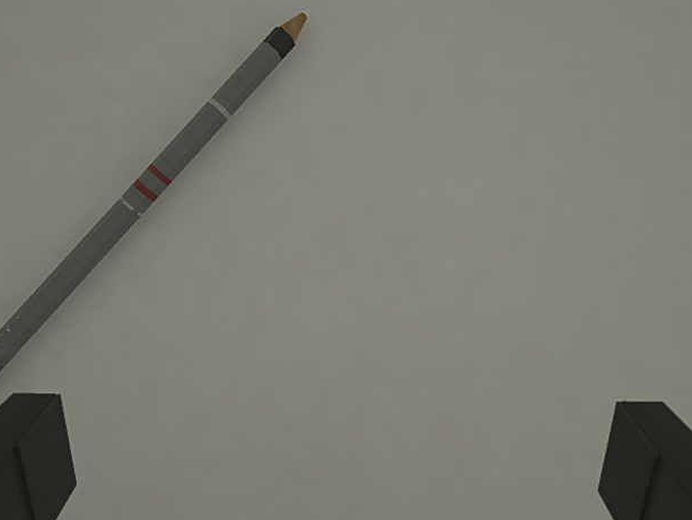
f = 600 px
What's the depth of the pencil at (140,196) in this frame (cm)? 16.7 centimetres
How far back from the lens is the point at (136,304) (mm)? 175 millimetres
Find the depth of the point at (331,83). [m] 0.181 metres
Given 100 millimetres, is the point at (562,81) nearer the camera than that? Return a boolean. false
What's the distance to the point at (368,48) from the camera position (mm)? 183 millimetres
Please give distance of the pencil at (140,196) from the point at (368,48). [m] 0.081 metres
